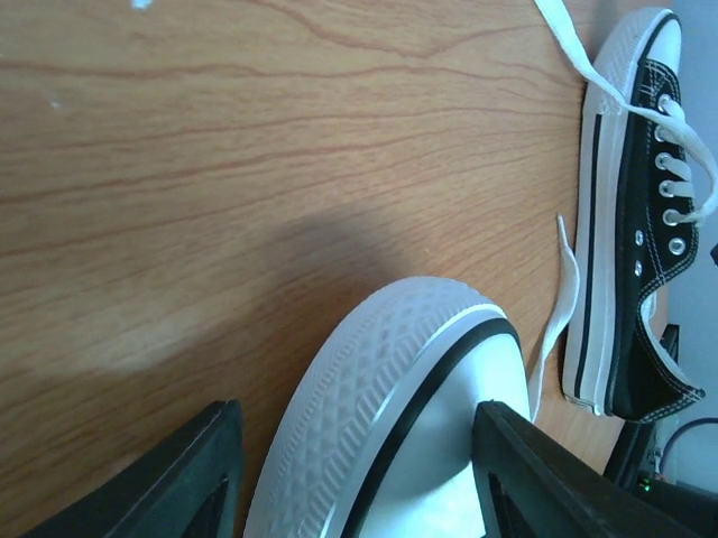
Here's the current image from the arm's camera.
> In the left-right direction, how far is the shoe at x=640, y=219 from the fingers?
right by 16.2 cm
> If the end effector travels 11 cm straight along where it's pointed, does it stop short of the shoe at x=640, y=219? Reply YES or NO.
YES
